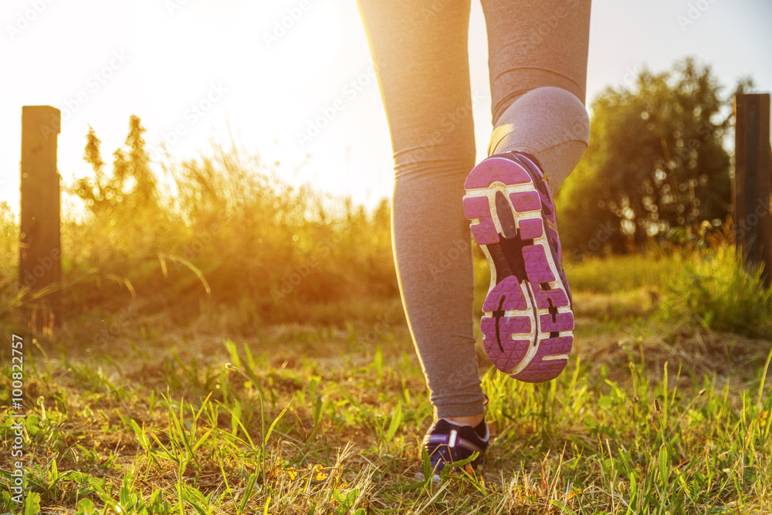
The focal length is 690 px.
<question>Do you know how wide the wooden fence post seen at x=40, y=215 is?</question>
<answer>0.5 feet</answer>
<question>What is the longest measurement of the wooden fence post seen at x=40, y=215?
A. 1.6 feet
B. 0.9 feet
C. 2.8 feet</question>
<answer>C</answer>
<question>For this image, determine the depth of the wooden fence post seen at x=40, y=215.
A. 8.7 feet
B. 17.1 feet</question>
<answer>A</answer>
